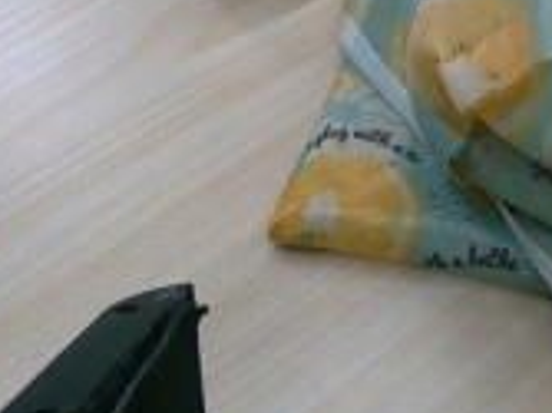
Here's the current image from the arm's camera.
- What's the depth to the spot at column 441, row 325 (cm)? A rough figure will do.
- 18 centimetres.
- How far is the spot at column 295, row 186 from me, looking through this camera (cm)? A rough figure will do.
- It's about 21 centimetres away.
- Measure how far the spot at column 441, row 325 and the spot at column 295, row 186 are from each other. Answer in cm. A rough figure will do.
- About 6 centimetres apart.
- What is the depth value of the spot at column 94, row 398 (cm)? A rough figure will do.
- About 7 centimetres from the camera.
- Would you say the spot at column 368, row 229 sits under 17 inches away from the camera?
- Yes.
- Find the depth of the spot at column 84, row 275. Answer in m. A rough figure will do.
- Roughly 0.22 metres from the viewpoint.
